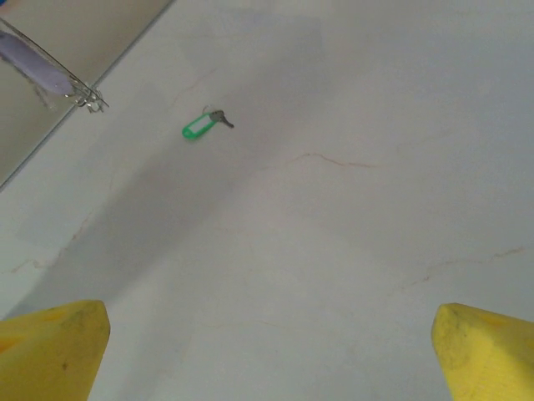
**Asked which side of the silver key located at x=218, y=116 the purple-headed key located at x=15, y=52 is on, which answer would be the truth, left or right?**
Left

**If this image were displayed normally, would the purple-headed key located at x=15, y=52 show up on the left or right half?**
Left

